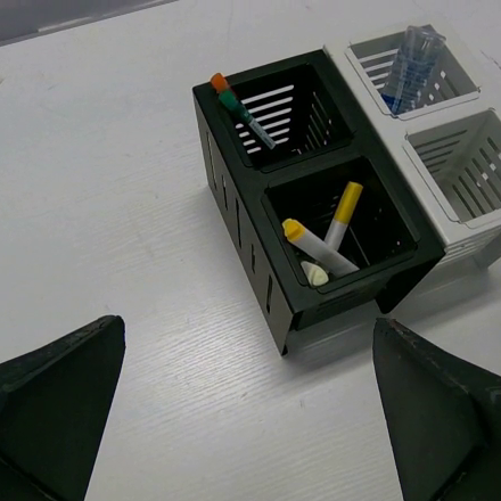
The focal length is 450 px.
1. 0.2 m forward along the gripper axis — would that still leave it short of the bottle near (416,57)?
Yes.
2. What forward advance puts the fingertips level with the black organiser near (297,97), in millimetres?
262 mm.
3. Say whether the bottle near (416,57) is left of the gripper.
No.
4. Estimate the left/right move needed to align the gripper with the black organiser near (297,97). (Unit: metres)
Right 0.032 m.
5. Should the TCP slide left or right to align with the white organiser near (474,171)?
Right.
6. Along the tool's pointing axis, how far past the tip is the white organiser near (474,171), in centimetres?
22.1 cm.
